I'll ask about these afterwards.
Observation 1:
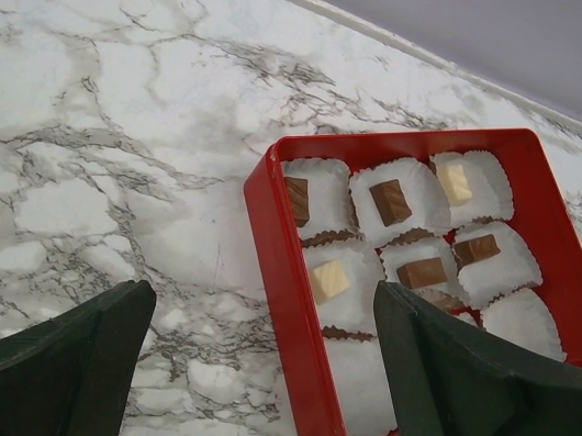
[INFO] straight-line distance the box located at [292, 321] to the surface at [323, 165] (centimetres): 12.7
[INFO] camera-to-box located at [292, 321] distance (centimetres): 26.5
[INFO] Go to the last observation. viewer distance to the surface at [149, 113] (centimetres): 31.5
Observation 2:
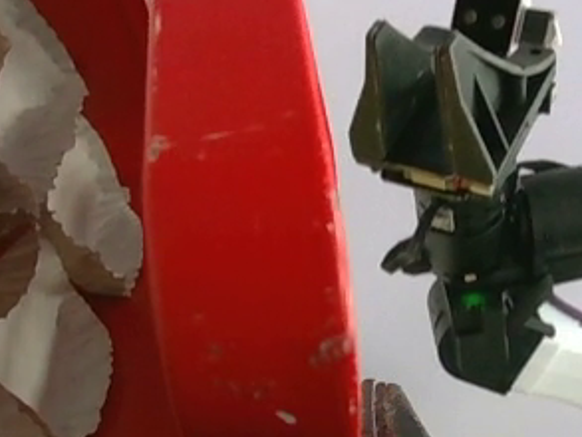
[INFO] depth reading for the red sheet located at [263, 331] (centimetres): 5.2
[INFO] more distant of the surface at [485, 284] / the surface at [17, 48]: surface at [485, 284]
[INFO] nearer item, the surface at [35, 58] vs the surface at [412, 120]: surface at [35, 58]
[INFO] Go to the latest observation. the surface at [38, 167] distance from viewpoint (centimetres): 30.5
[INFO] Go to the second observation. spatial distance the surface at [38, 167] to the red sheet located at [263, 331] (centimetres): 27.0
